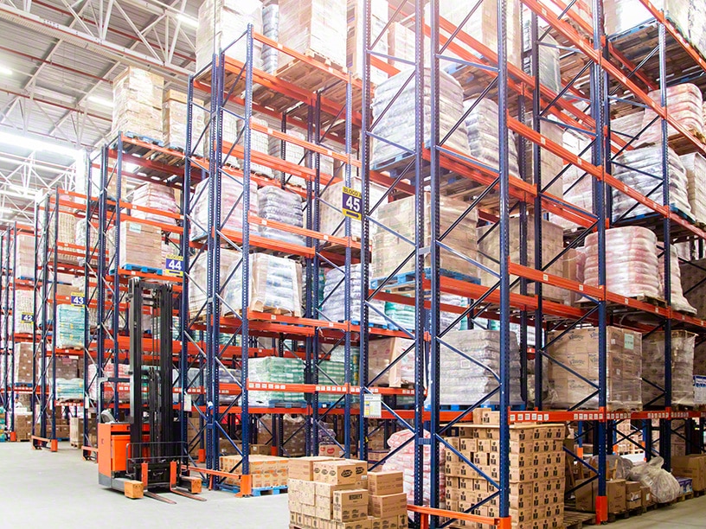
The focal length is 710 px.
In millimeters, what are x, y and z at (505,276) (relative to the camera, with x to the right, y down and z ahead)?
(1494, 114, 6939)

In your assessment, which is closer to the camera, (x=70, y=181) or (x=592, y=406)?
(x=592, y=406)

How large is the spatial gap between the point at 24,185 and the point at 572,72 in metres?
21.0

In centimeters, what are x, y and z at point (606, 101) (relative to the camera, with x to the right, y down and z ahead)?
(372, -239, 1037)

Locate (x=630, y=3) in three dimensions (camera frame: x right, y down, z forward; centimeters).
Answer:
(440, -414, 1122)

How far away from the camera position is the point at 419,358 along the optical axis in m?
7.24

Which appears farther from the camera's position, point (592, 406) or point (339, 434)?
point (339, 434)

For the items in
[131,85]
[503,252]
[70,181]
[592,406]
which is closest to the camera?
[503,252]

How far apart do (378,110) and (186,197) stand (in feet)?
14.8

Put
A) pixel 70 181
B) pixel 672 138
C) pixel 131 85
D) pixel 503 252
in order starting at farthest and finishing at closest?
pixel 70 181 > pixel 131 85 > pixel 672 138 > pixel 503 252

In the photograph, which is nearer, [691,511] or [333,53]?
[691,511]

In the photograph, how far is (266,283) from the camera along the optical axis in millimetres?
10665

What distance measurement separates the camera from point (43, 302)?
56.4 ft

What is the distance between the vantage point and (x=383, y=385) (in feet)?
40.0

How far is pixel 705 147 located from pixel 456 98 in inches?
254

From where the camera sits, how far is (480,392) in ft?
25.6

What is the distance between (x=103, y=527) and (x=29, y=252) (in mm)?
13953

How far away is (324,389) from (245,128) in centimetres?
422

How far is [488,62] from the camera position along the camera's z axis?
9229mm

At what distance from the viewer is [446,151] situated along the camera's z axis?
290 inches

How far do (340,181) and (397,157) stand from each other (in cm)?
469

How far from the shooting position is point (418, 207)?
7.39 metres

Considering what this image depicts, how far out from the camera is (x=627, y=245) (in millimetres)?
9697
